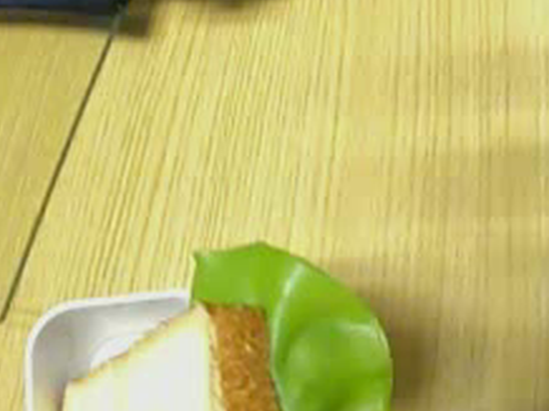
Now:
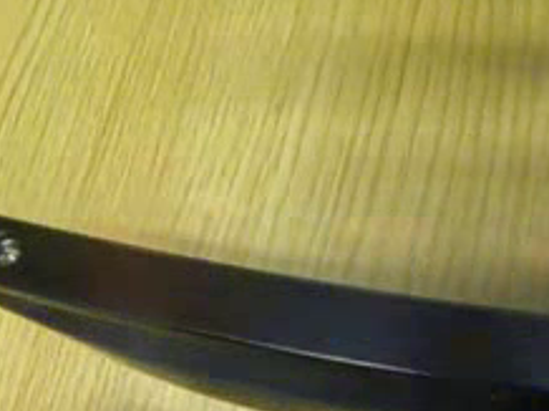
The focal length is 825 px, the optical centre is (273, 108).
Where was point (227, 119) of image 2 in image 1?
out of view
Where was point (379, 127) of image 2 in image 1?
out of view
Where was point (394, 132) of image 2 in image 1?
out of view
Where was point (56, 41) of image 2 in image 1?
out of view
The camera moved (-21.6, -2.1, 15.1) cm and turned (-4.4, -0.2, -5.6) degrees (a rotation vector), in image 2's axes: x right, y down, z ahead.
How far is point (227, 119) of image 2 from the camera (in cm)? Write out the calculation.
In image 1: out of view, so can't triangulate
Depth: about 22.2 cm
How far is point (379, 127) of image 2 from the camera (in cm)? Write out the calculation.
In image 1: out of view, so can't triangulate
Depth: about 21.1 cm
